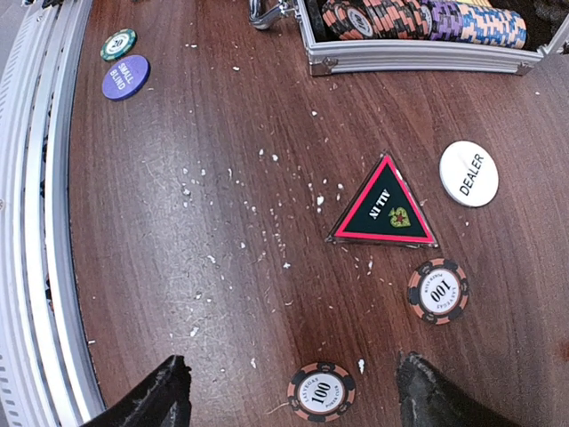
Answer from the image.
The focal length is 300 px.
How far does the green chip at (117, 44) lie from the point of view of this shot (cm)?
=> 22.6 cm, roughly.
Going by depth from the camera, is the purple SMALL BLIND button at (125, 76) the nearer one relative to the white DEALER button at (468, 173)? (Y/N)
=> N.
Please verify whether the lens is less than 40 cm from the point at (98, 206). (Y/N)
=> Y.
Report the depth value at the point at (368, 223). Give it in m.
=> Looks like 0.169 m.
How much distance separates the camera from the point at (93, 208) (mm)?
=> Roughly 192 mm from the viewpoint.
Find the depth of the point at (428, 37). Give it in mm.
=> Its depth is about 178 mm.
